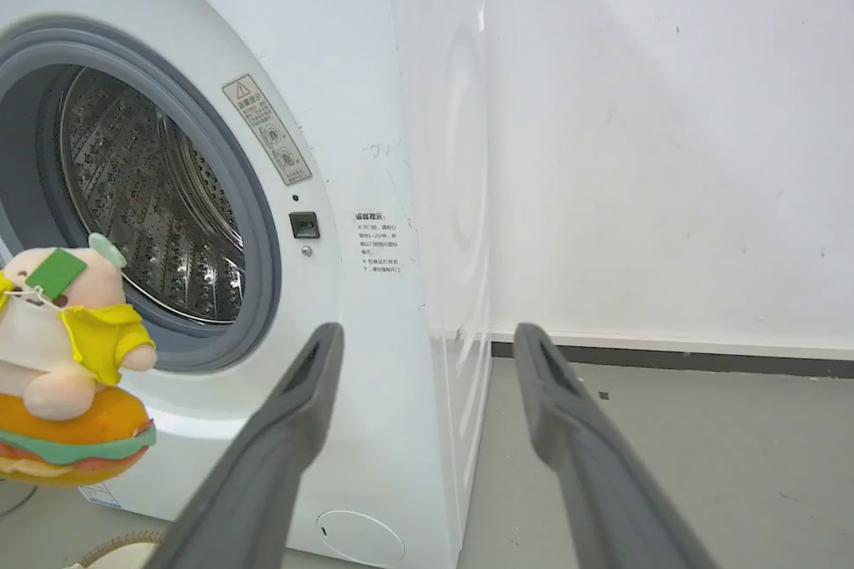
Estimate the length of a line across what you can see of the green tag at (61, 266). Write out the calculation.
Physical size: about 2.7 cm
Opposite edges: (41, 287), (73, 255)
Size in pixels = sqrt((73 - 41)^2 + (287 - 255)^2) = 45 px
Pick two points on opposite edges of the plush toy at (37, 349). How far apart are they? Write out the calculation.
Physical size: about 15.0 cm
Opposite edges: (36, 482), (38, 248)
Size in pixels = sqrt((38 - 36)^2 + (482 - 248)^2) = 234 px
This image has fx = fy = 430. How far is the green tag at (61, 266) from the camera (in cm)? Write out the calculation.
Depth = focal length * physical size / size in pixels = 430 * 2.7 / 45 = 25.8 cm
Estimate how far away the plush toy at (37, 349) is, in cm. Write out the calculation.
Depth = focal length * physical size / size in pixels = 430 * 15.0 / 234 = 27.6 cm
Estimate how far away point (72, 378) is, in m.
0.264
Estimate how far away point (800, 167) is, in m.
0.647
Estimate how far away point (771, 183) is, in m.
0.668
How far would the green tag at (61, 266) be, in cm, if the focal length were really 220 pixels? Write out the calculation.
Depth = focal length * physical size / size in pixels = 220 * 2.7 / 45 = 13.2 cm
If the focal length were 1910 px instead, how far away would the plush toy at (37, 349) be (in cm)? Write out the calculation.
Depth = focal length * physical size / size in pixels = 1910 * 15.0 / 234 = 122.4 cm
